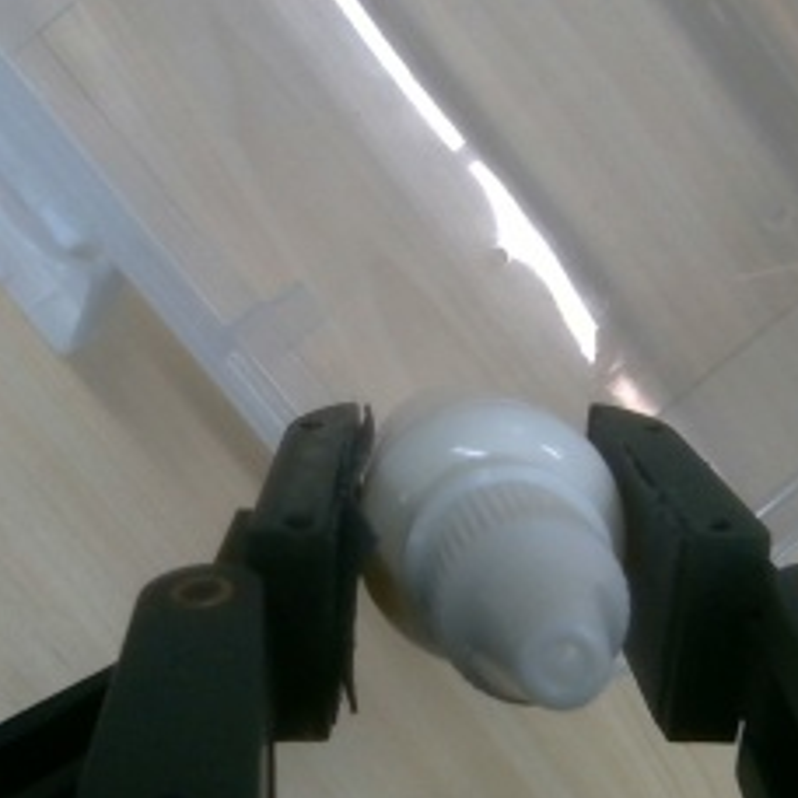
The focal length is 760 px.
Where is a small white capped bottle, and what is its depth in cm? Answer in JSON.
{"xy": [502, 540], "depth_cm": 7.3}
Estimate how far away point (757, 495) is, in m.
0.26
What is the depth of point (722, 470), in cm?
25.3
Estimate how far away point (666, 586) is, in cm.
7.7
